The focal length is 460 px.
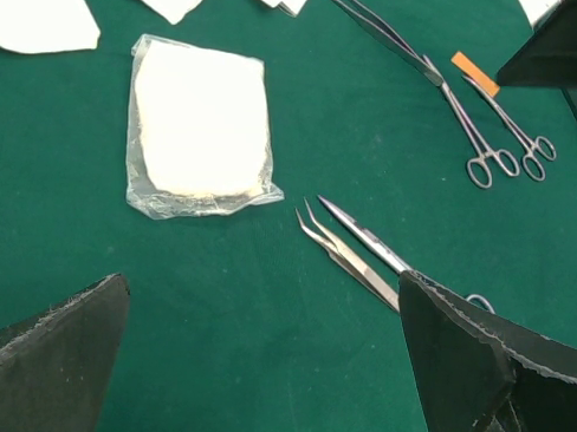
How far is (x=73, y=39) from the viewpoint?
0.276 metres

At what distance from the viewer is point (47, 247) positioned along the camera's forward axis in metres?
0.227

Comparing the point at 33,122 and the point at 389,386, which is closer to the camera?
the point at 33,122

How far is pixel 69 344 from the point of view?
106mm

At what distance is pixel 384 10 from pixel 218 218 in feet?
0.959

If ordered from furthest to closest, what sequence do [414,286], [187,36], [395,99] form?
[395,99] → [187,36] → [414,286]

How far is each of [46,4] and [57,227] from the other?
14.7 centimetres

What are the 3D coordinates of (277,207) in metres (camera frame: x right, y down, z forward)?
(-0.007, -0.006, 0.295)

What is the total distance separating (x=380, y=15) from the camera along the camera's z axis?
1.411 ft

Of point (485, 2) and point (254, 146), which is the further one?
point (485, 2)

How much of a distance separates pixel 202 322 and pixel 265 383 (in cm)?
4.6

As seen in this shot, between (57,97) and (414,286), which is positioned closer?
(414,286)

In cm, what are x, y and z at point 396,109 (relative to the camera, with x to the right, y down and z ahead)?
(9.1, -9.0, 38.7)

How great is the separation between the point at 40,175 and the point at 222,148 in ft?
0.328

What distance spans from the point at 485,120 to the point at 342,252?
0.767 feet

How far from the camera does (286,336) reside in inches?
10.35

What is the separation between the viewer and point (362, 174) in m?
0.340

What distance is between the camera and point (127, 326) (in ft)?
0.751

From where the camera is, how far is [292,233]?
0.958 ft

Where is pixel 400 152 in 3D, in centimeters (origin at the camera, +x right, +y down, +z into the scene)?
(8.9, -5.1, 36.7)

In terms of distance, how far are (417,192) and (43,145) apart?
0.848 feet

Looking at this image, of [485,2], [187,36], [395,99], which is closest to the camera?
[187,36]

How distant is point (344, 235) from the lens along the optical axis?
0.309 m
